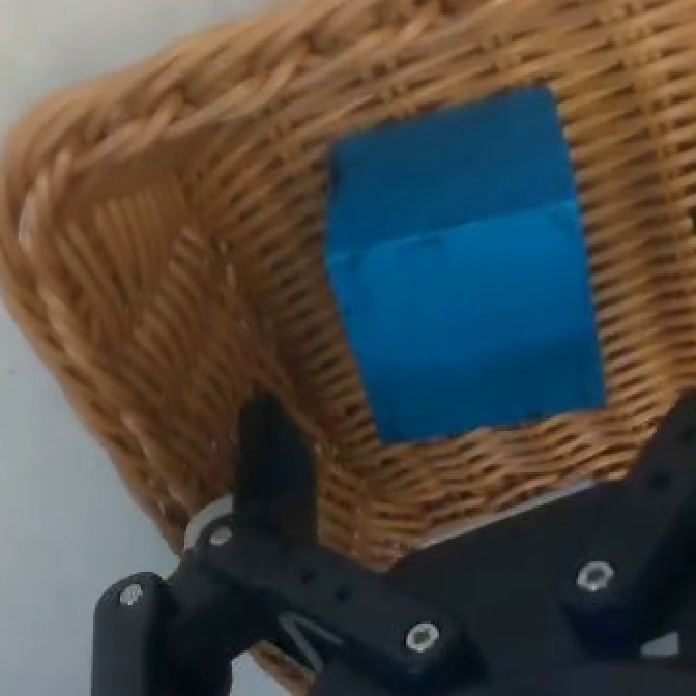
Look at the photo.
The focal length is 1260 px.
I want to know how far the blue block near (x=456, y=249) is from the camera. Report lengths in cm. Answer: I'd estimate 23.9 centimetres.
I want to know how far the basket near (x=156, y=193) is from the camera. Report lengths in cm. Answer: I'd estimate 27.9 centimetres.
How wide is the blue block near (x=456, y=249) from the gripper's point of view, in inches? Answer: About 1.9 inches, judging by the image.
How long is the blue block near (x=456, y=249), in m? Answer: About 0.068 metres, I think.
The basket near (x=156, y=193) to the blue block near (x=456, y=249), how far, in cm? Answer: approx 7.6 centimetres
